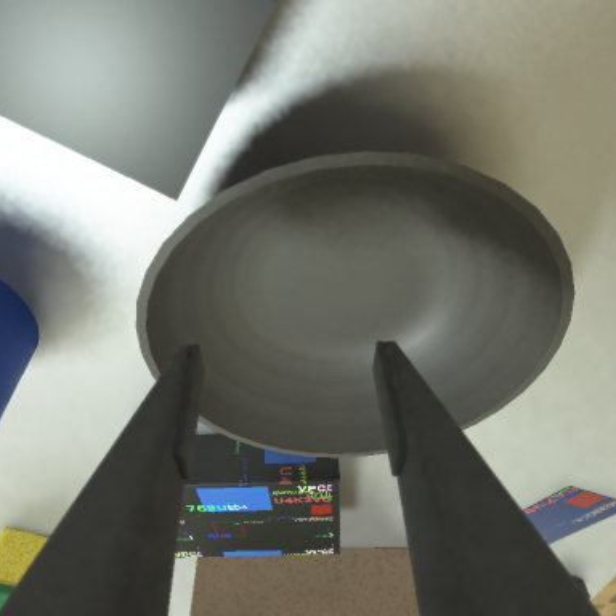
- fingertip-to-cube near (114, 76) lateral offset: 3cm left.
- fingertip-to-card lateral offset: 18cm right.
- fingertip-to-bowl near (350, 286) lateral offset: 2cm right.
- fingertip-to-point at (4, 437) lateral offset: 15cm left.
